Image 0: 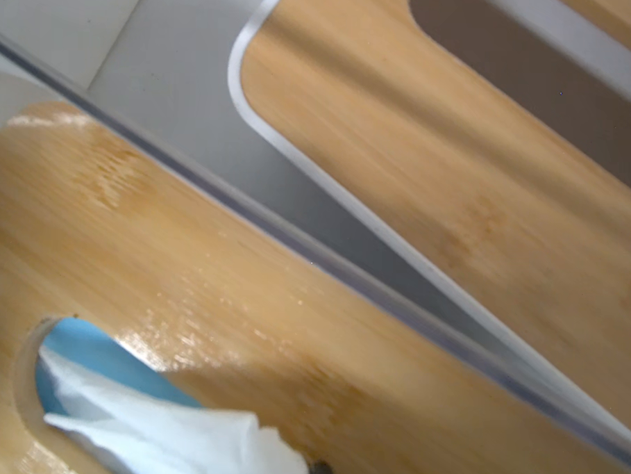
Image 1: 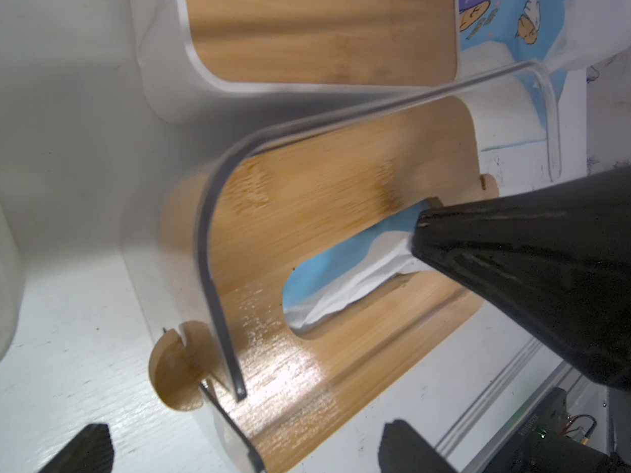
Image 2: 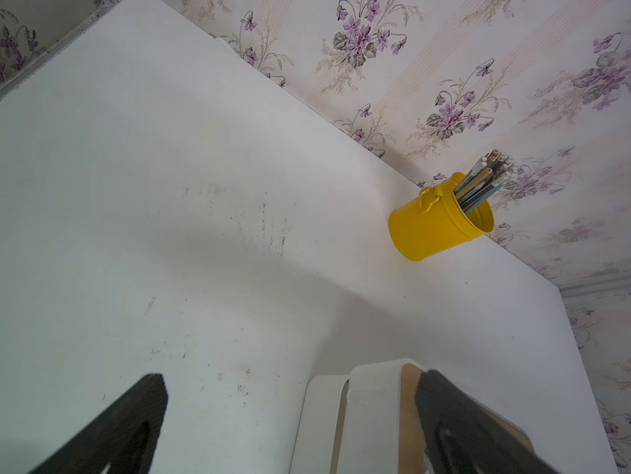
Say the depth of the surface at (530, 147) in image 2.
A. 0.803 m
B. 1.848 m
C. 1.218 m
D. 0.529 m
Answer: D
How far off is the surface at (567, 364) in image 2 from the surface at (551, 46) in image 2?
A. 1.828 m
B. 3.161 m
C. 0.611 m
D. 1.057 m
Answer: C
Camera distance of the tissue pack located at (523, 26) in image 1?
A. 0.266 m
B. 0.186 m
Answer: A
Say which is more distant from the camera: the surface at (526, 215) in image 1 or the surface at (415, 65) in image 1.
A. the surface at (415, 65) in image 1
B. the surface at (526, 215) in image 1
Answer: A
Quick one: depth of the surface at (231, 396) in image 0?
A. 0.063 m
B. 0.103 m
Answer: B
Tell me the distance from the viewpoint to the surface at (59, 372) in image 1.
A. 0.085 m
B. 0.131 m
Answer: B
